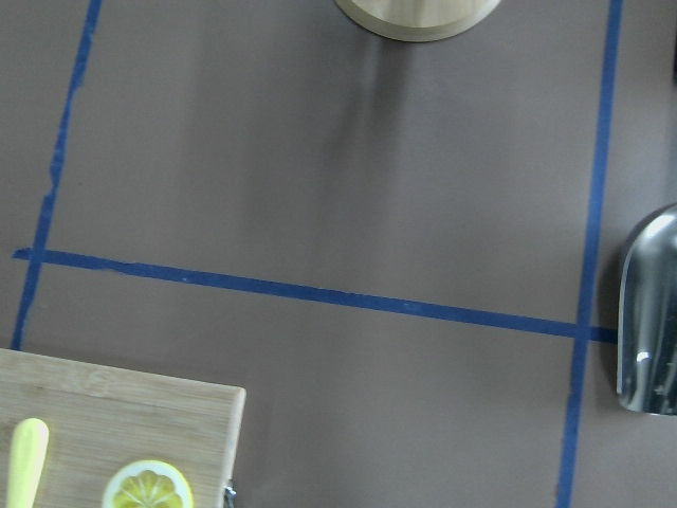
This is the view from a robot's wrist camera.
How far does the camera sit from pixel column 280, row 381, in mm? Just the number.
350
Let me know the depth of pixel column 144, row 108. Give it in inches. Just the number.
14.7
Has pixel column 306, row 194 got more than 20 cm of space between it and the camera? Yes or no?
yes
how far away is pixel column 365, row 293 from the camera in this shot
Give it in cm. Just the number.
35.5
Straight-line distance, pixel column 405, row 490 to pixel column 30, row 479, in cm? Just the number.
25.2
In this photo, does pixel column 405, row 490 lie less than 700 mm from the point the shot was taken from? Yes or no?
yes
